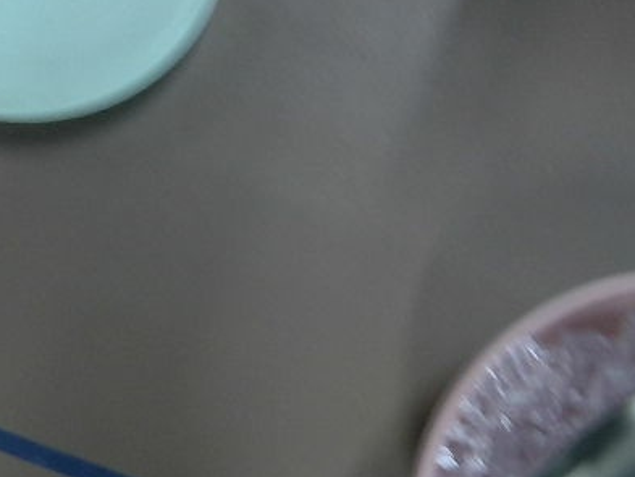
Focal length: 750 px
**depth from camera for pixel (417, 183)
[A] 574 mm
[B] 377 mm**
[B]

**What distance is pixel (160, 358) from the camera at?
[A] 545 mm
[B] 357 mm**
[B]

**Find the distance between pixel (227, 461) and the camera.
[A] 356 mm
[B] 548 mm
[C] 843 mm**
[A]

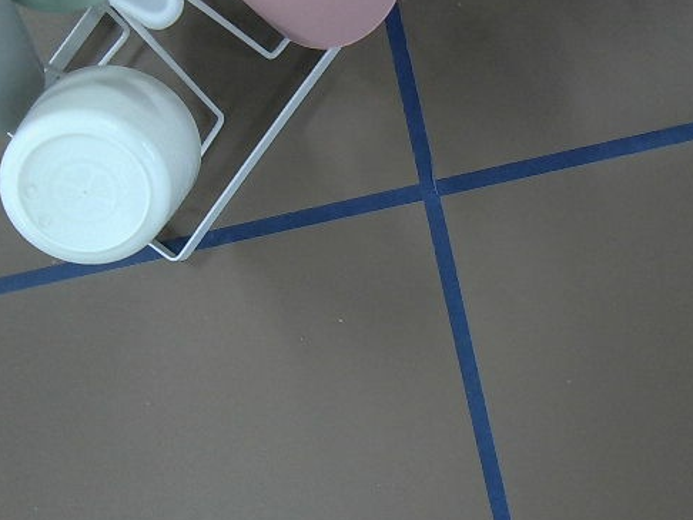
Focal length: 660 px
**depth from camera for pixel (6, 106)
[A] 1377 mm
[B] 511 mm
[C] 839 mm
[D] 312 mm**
[D]

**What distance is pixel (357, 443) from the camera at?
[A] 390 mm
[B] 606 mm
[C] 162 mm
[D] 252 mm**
[A]

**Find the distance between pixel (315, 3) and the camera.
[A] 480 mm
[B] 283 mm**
[B]

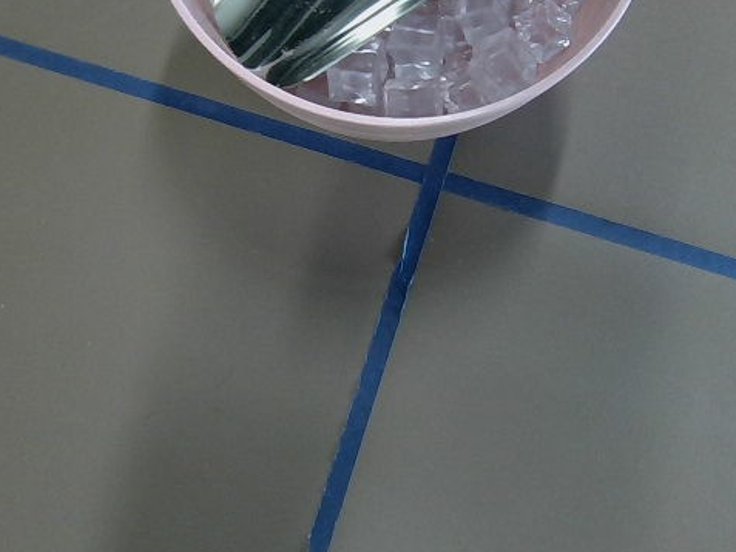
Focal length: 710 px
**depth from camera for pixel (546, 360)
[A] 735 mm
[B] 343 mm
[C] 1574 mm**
[B]

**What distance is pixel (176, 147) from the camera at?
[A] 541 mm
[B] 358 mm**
[B]

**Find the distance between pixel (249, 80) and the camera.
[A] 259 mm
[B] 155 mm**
[A]

